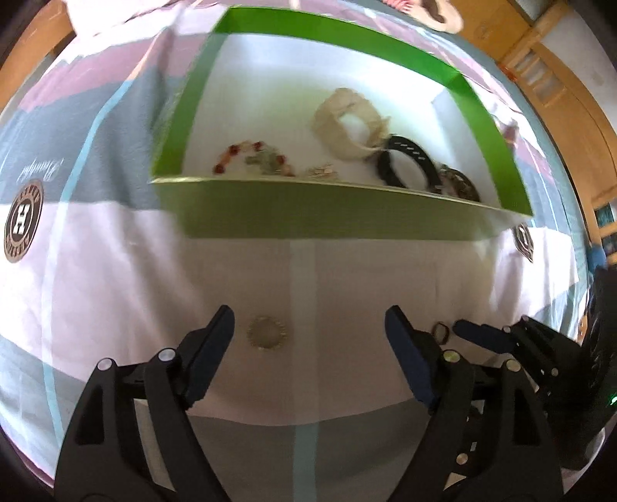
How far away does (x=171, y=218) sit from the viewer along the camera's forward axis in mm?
137

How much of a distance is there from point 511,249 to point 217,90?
1.242ft

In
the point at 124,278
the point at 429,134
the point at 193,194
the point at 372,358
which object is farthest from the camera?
the point at 429,134

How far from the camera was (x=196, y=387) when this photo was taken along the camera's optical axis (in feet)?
0.21

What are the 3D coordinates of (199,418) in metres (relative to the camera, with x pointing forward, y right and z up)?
(0.107, -0.068, -0.107)

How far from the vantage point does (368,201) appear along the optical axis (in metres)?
0.10

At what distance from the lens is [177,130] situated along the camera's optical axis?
9.2cm

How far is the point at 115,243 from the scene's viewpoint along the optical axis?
0.12 meters

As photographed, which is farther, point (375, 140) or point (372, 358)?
point (375, 140)

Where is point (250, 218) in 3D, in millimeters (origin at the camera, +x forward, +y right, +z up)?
(116, -29, 14)

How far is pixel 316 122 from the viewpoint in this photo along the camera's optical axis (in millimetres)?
171

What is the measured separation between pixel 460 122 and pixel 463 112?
14 mm

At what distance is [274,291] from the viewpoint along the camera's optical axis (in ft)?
0.47

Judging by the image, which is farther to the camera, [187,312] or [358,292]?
[358,292]

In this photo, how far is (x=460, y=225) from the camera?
0.487ft

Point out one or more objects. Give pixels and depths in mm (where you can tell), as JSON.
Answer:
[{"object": "green box", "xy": [309, 209], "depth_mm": 110}, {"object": "red bead bracelet", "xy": [247, 155]}, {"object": "small gold ring-shaped bracelet", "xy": [267, 333]}, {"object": "cream lacy band", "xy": [347, 124]}]

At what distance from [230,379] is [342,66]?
30.5 cm

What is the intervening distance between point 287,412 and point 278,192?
0.426ft
